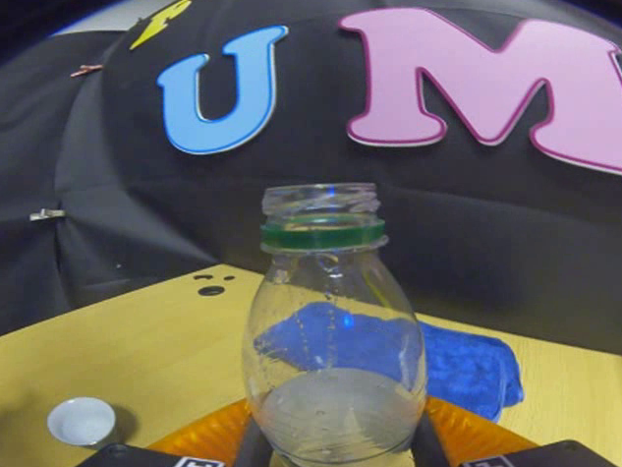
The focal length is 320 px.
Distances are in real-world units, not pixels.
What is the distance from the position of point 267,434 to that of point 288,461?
0.72 inches

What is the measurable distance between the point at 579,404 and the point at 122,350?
64.4 centimetres

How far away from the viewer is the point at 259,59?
39.3cm

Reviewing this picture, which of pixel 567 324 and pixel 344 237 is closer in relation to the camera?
pixel 344 237

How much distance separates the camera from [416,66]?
12.08 inches

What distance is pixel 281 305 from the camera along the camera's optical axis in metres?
0.087

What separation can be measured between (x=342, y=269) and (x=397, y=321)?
0.025m

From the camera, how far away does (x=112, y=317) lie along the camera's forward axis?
478 millimetres

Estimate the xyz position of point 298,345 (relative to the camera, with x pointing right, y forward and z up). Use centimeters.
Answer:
(-0.4, 8.2, -3.5)

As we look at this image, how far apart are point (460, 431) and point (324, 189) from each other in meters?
0.104

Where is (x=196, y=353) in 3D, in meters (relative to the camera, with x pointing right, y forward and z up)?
(-0.162, 0.381, -0.179)

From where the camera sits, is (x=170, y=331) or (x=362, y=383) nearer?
(x=362, y=383)

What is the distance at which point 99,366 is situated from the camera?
33.6 cm

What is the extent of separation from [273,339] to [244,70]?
1.523ft

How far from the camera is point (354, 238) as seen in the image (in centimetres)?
8.5

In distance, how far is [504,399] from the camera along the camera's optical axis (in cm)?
25.0

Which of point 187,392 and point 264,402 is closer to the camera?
point 264,402

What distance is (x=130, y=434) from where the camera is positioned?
220mm

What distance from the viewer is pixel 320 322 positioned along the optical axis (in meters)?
0.082

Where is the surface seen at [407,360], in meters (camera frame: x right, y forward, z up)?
(0.029, 0.085, -0.044)

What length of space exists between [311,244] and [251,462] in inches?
3.18
